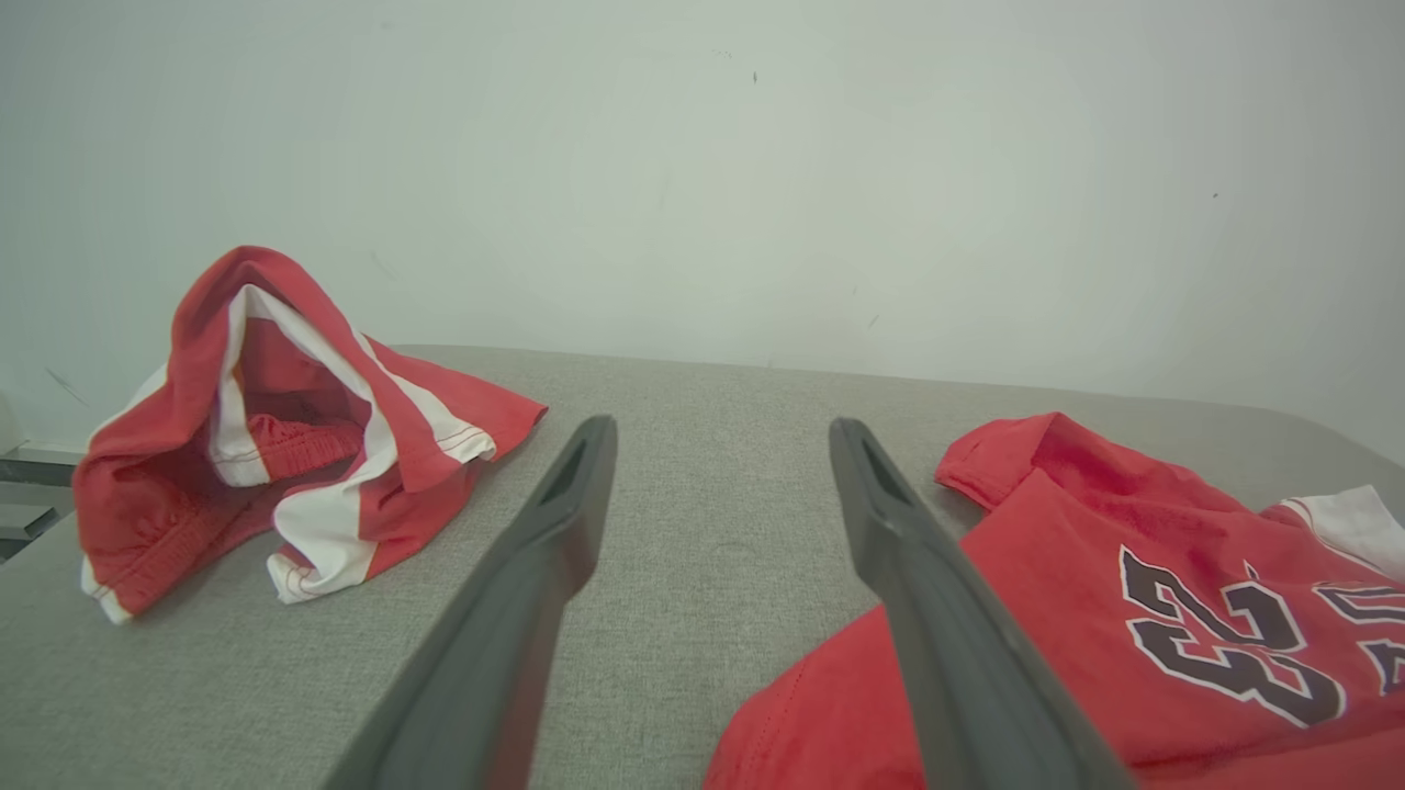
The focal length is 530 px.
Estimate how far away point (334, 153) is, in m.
0.56
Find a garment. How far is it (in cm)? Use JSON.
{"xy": [294, 431], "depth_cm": 24.6}
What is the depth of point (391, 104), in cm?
53.9
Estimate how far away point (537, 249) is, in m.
0.61
